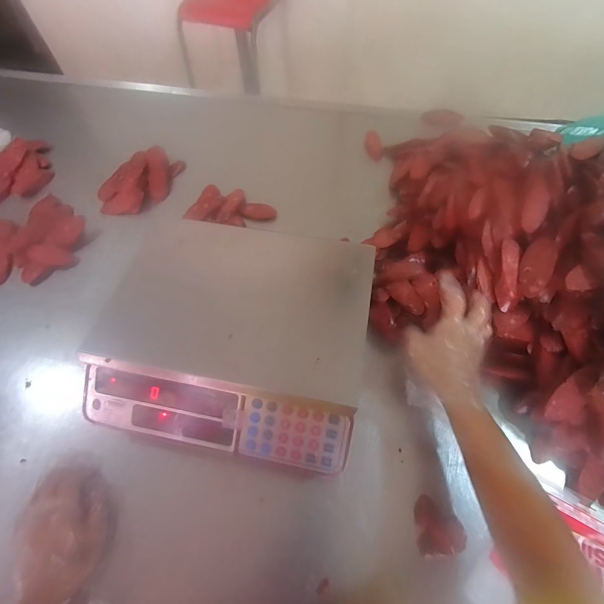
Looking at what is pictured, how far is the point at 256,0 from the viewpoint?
1.66 meters

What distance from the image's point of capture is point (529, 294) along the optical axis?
452 mm

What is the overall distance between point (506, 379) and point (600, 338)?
126 mm

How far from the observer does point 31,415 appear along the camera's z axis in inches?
19.85

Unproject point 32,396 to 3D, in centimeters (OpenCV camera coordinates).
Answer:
(-41.5, 14.6, 52.0)

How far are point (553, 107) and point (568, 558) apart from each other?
8.216 feet

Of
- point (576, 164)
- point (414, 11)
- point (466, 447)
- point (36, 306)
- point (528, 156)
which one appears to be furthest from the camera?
point (414, 11)

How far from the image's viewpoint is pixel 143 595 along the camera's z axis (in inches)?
15.73

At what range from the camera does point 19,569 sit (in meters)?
0.37

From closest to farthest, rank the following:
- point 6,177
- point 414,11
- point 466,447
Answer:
point 466,447
point 6,177
point 414,11

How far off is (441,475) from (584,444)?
189 millimetres

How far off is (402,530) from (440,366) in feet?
0.70

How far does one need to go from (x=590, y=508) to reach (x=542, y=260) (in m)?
0.32

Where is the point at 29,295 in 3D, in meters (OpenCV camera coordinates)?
(-0.497, -0.013, 0.614)

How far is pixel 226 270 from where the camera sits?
0.56 m

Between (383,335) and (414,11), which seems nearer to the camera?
(383,335)

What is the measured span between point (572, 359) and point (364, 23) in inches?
81.33

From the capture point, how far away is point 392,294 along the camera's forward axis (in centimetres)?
53.8

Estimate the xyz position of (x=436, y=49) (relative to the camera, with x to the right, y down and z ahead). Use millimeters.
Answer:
(761, -1428, 1910)

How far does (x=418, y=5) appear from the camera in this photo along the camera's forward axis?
174.7cm

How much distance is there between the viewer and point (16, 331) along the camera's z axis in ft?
1.89

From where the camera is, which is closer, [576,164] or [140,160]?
[576,164]

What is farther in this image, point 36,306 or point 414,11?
point 414,11
